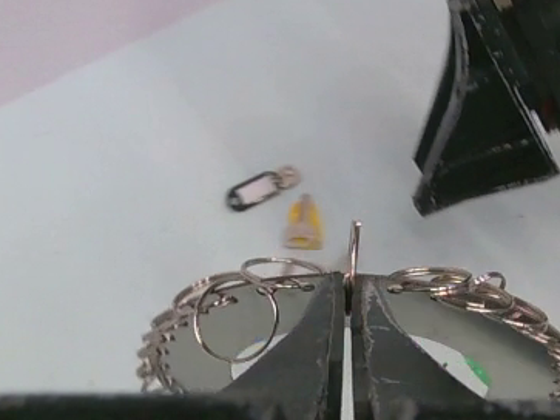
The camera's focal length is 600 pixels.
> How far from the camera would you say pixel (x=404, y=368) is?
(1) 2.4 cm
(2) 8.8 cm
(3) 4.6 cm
2
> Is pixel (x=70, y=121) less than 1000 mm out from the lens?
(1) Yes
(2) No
1
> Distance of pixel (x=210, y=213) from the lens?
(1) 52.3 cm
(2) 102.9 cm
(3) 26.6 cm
1
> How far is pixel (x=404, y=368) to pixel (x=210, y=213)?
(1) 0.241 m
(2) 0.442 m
2
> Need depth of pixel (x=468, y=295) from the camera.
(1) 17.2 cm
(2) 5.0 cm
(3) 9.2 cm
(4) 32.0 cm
1
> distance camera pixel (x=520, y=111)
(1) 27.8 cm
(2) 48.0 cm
1
